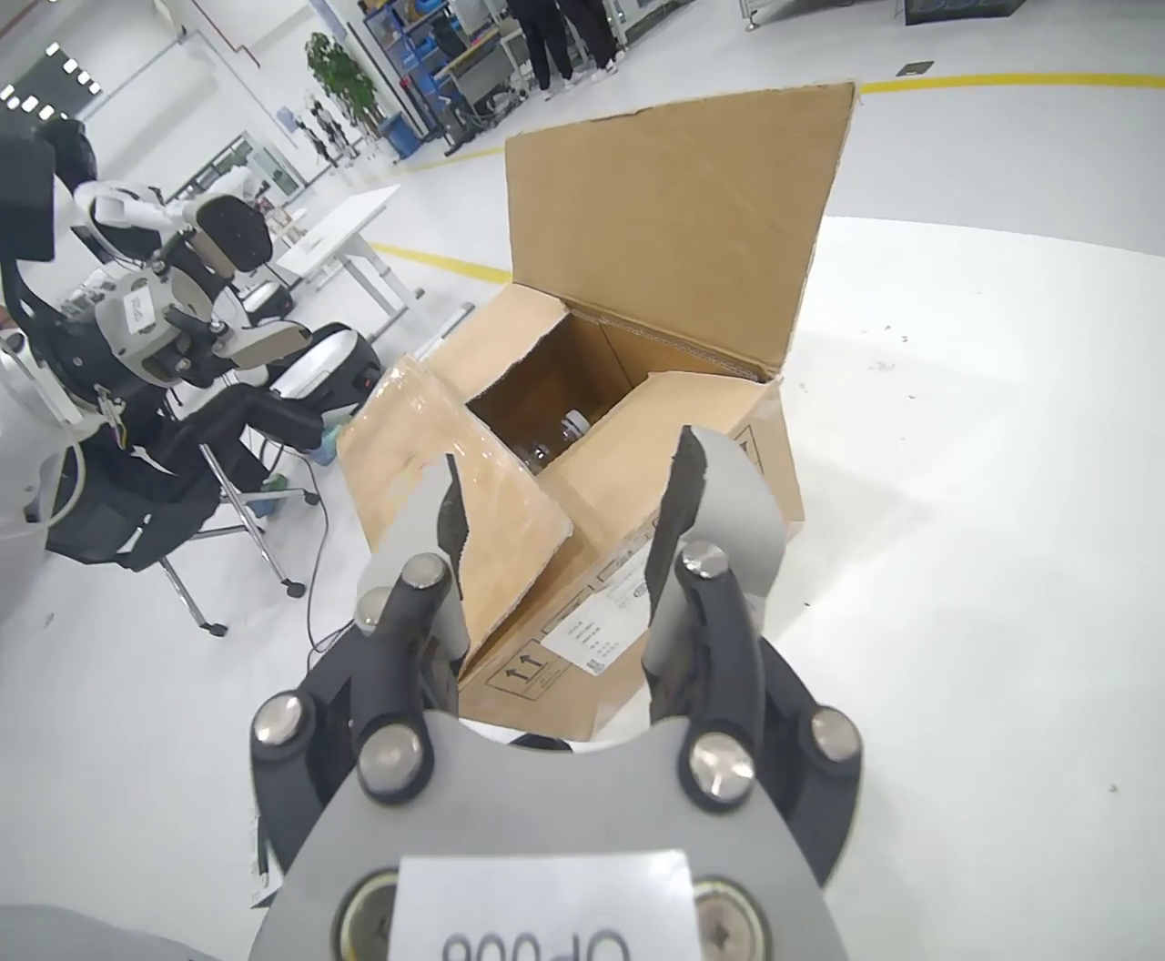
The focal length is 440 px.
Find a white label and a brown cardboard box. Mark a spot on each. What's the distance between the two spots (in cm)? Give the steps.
White label: pixel (608, 622), depth ≈ 24.7 cm
Brown cardboard box: pixel (665, 231), depth ≈ 25.2 cm
Gap across the image ≈ 22.9 cm
Depth gap = 25.2 - 24.7 = 0.5 cm
Straight-line distance = √(gap across the image² + depth gap²) = √(22.9² + 0.5²) = 22.9 cm
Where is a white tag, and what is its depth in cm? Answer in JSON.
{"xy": [592, 905], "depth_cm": 4.4}
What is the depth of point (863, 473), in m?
0.32
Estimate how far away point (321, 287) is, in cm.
406.0
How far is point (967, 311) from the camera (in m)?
0.35
